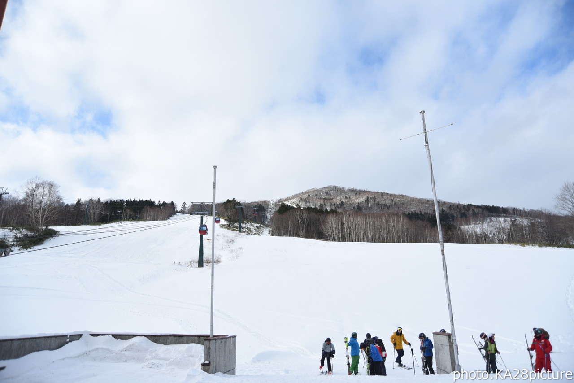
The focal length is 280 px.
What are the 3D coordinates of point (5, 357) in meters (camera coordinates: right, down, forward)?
(-7.74, 4.57, 7.79)

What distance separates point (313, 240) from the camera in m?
50.2

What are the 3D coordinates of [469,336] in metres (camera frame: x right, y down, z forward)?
(9.44, 7.50, 14.63)

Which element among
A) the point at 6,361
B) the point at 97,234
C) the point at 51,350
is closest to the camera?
the point at 6,361

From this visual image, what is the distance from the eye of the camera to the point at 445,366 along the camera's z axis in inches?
405

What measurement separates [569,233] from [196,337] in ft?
229

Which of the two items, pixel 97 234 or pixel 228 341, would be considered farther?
pixel 97 234

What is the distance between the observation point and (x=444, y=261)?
1122 centimetres

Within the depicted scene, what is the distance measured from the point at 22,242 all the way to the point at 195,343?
4333 centimetres

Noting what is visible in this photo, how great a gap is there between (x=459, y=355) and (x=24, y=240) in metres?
51.5

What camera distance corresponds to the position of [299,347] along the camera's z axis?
14414 millimetres

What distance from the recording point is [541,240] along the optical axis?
69.8 meters

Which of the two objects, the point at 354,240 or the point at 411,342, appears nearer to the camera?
the point at 411,342

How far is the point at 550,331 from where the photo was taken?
47.8ft

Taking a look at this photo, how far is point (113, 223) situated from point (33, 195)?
22575mm

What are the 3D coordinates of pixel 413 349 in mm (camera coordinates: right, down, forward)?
(6341, 7890, 14172)

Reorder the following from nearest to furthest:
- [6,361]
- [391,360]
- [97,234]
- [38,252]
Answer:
1. [6,361]
2. [391,360]
3. [38,252]
4. [97,234]

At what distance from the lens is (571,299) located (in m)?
18.7

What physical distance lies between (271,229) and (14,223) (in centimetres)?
5248

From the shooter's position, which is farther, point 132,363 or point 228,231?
point 228,231

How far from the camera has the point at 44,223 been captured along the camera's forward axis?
153 ft

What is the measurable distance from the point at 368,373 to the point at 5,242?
4611cm

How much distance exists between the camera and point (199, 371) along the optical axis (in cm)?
819
